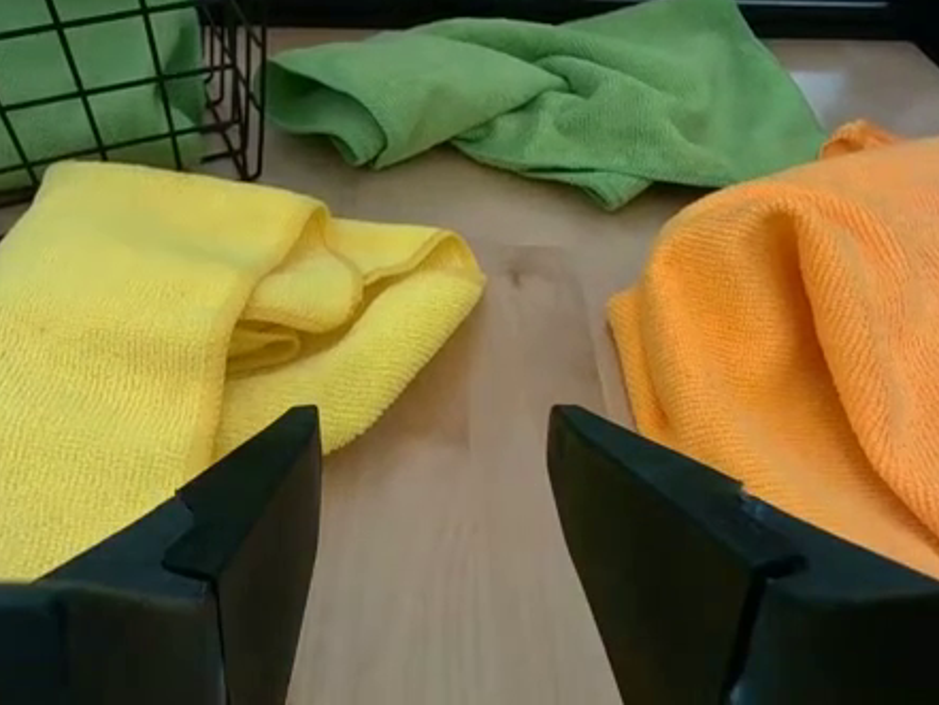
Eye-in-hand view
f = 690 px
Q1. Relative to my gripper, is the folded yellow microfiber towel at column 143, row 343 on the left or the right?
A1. left

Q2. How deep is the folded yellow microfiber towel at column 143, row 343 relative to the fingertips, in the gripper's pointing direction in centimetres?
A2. 9.3 cm

